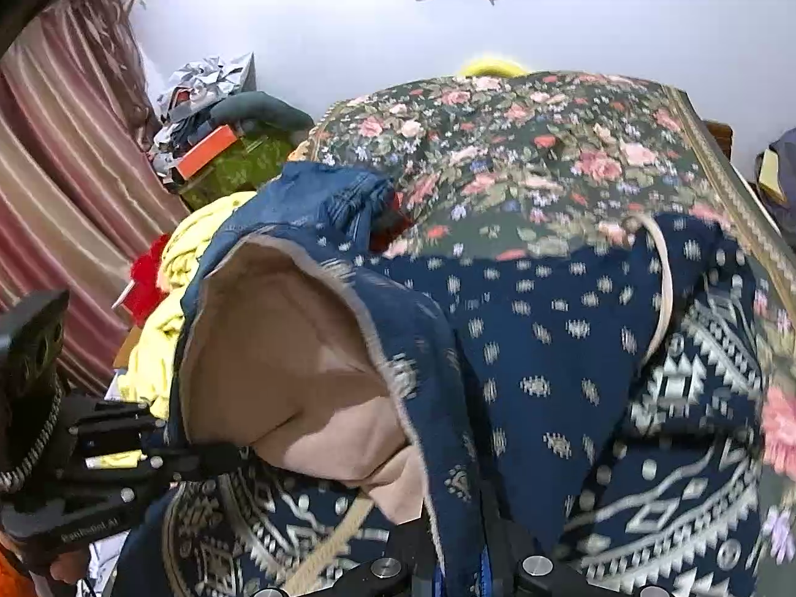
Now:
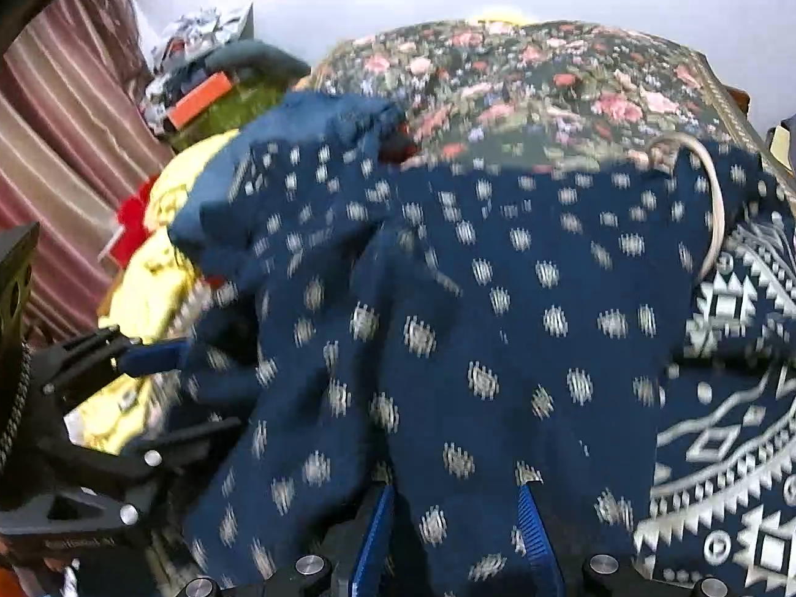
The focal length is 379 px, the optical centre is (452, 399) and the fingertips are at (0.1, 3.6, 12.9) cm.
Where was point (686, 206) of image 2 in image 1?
[635, 290]
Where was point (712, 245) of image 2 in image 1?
[658, 328]
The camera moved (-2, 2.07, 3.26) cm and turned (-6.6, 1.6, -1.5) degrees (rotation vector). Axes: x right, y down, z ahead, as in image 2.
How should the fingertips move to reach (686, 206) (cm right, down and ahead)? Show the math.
Same point in image 1: (635, 290)
Lens distortion: too large to triangulate
Depth by eye ~ 14.6 cm
Right of the camera ~ 11.9 cm
Down from the camera ~ -9.8 cm
Offset = (right, down, depth) - fingertips = (11.9, -9.8, 14.6) - (0.1, 3.6, 12.9) = (11.8, -13.4, 1.7) cm
Between the fingers? no
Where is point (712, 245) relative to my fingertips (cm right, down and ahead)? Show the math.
Same point in image 1: (658, 328)
Lens distortion: too large to triangulate
Depth by eye ~ 14.0 cm
Right of the camera ~ 12.6 cm
Down from the camera ~ -7.5 cm
Offset = (right, down, depth) - fingertips = (12.6, -7.5, 14.0) - (0.1, 3.6, 12.9) = (12.5, -11.1, 1.1) cm
Between the fingers? no
